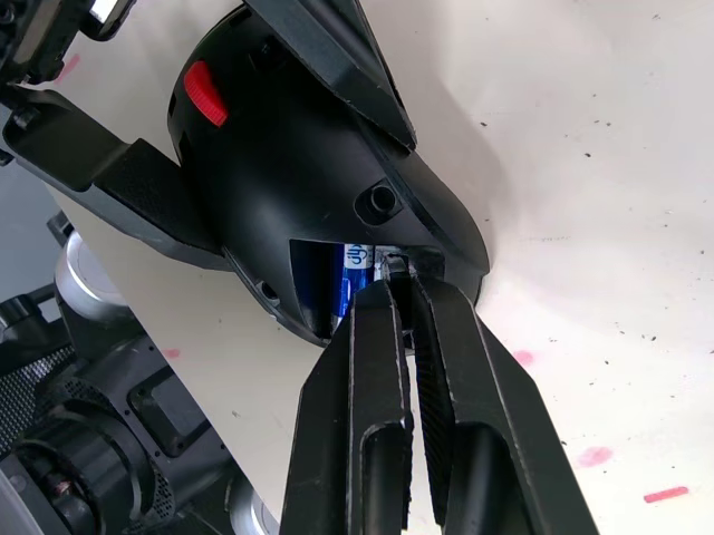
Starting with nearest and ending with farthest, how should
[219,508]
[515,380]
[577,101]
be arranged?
1. [515,380]
2. [577,101]
3. [219,508]

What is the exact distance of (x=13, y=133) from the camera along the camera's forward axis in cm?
11.0

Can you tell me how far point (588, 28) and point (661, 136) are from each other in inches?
1.11

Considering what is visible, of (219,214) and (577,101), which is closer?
(577,101)

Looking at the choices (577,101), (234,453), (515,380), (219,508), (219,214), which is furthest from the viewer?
(219,508)

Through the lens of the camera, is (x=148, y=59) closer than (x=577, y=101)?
No

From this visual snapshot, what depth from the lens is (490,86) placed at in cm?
10.4

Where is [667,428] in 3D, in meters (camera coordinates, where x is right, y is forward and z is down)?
(0.078, 0.109, 0.041)

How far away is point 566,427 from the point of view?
0.389ft

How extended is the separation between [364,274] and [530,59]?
6.6cm

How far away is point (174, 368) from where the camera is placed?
6.70 inches

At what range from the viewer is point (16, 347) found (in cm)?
45.7

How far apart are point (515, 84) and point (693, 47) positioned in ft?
0.112

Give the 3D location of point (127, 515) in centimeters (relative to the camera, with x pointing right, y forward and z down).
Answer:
(-15.6, 29.1, 16.9)

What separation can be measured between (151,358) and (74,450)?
0.253ft

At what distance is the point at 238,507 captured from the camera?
0.341m

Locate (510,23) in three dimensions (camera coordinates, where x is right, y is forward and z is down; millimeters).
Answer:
(35, 99, -55)

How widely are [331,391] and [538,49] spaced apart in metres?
0.088

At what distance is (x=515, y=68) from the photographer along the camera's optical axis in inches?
3.99

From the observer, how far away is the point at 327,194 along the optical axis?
105mm

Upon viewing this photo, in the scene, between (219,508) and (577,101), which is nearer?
(577,101)

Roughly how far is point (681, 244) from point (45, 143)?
0.524 ft

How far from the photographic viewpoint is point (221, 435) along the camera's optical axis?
17.1cm
